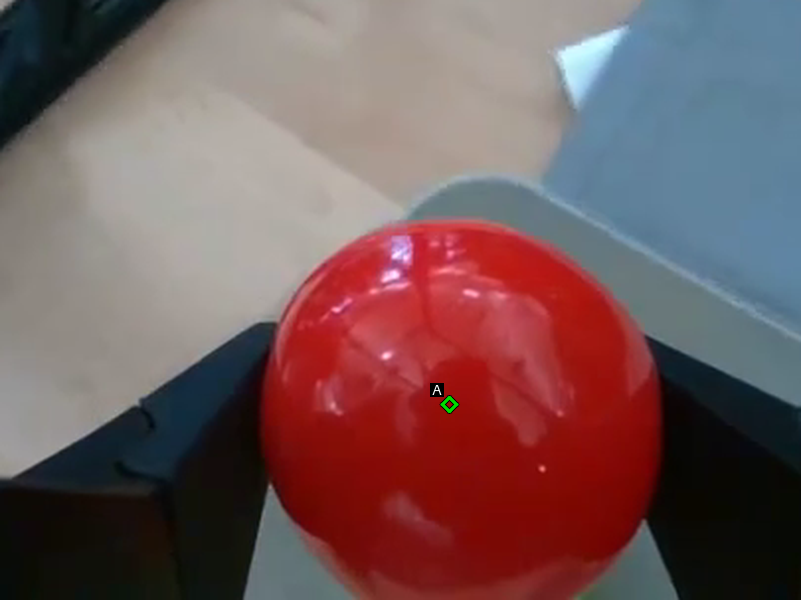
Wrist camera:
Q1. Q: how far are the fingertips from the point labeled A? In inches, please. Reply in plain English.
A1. About 1.6 inches.

